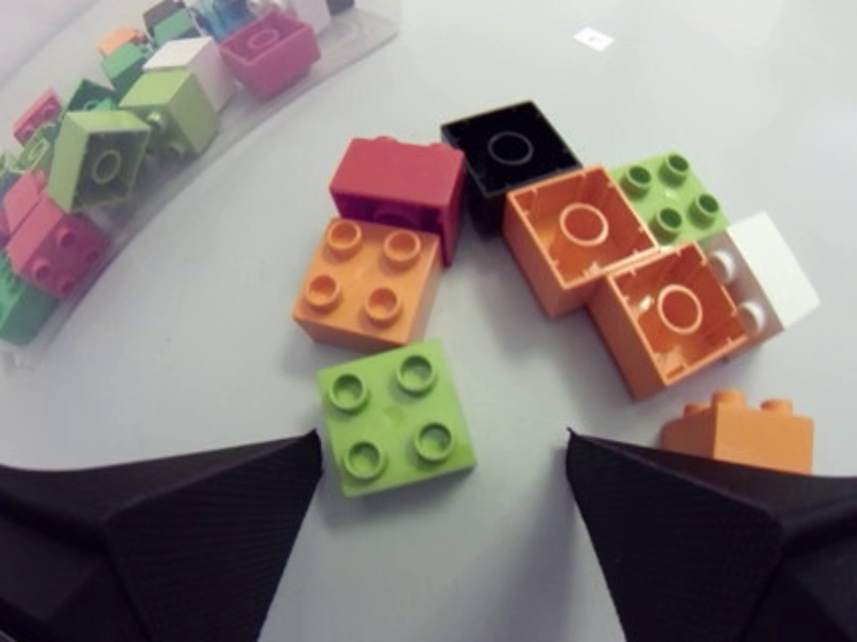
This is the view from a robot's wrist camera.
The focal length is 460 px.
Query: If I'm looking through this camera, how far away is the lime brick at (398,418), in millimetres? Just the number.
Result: 102
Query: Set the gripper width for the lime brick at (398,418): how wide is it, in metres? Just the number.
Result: 0.032
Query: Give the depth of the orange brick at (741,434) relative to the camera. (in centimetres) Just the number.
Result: 8.4
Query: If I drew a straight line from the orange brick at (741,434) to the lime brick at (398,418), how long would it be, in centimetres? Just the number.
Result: 7.9
